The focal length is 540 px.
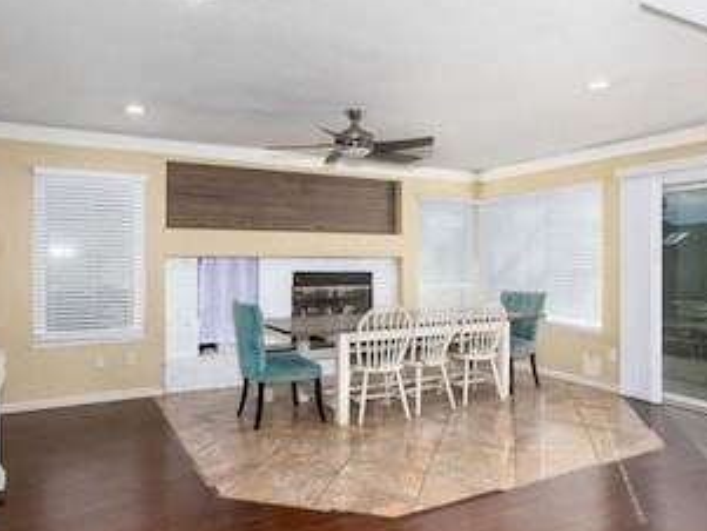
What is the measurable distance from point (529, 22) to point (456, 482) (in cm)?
251

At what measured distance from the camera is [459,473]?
10.8 feet

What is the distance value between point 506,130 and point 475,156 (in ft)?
3.69

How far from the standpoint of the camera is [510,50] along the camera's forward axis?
9.86 ft

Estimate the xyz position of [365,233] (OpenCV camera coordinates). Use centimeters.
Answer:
(13, -37, 636)

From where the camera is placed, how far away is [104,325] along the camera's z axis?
501 centimetres

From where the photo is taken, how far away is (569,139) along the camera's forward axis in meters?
5.19

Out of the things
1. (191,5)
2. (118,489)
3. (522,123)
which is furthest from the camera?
(522,123)

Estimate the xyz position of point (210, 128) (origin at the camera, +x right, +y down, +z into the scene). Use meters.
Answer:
(-1.26, -1.21, 4.74)

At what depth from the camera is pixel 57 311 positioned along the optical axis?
4818 mm

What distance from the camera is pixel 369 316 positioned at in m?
4.33

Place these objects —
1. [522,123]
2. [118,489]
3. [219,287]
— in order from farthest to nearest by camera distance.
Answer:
1. [219,287]
2. [522,123]
3. [118,489]

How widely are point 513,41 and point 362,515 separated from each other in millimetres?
2591

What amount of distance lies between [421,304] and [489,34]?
14.2 ft

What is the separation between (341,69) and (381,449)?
8.18 ft

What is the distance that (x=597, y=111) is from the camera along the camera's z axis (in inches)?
166

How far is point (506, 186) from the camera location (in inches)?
260

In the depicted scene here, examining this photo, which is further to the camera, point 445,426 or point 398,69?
point 445,426

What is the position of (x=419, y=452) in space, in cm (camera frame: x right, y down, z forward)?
(44, 126, 364)

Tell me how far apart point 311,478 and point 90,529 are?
119 cm

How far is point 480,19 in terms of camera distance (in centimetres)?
261

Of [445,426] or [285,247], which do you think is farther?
[285,247]

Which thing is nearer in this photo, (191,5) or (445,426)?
(191,5)
